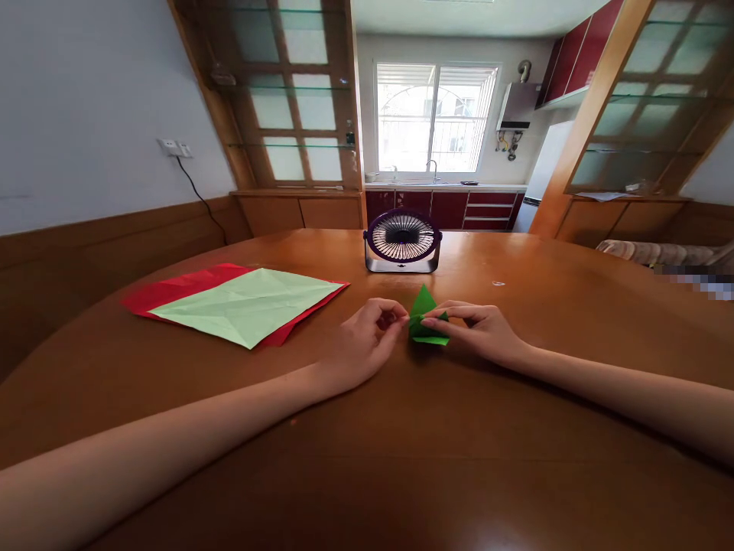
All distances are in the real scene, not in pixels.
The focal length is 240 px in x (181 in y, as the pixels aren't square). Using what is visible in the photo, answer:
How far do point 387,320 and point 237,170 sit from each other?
6.648 feet

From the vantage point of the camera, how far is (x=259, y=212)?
1785 mm

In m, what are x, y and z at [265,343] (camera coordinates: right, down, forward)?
(-0.130, 0.120, 0.342)

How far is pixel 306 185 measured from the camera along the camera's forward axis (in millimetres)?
1975

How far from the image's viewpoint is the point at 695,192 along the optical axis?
146.4 centimetres

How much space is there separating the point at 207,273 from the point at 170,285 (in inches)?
2.63

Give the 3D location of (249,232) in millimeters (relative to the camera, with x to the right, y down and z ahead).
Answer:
(-818, -409, 1871)

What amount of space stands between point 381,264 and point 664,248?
6.098ft

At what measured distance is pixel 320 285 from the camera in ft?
1.599

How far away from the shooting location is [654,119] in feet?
4.344

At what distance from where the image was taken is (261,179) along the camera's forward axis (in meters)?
1.970

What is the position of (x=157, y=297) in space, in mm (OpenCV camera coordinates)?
(-352, 51, 469)

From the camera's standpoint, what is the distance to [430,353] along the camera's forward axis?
11.81 inches

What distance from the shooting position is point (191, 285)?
0.506 meters

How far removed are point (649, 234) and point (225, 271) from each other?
2.653 metres

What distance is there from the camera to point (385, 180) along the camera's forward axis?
3178mm
